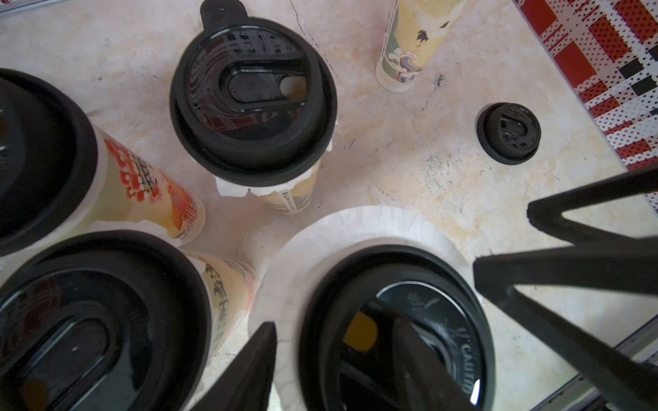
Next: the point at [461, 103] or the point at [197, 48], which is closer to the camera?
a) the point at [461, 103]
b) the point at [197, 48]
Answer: b)
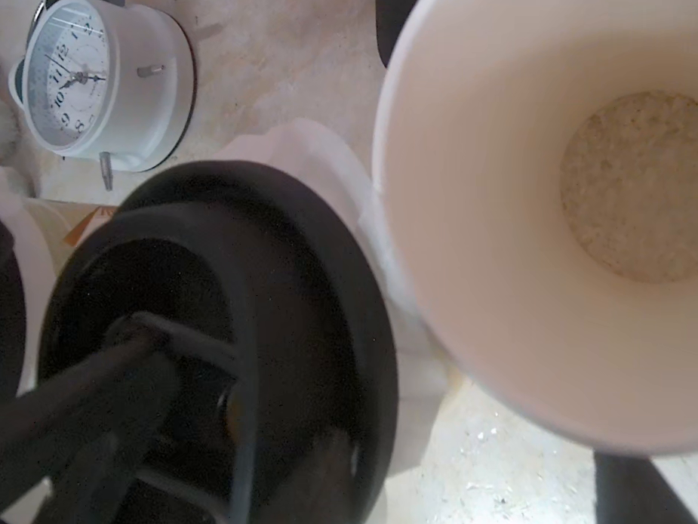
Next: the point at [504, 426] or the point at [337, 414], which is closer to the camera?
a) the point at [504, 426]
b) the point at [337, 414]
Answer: b)
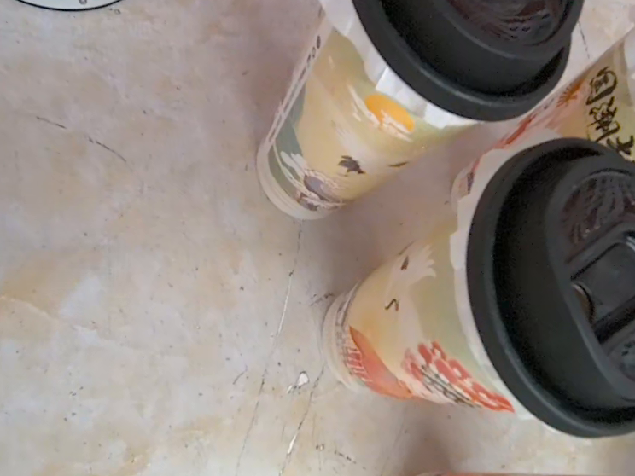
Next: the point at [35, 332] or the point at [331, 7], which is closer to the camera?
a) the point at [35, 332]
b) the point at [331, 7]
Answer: b)
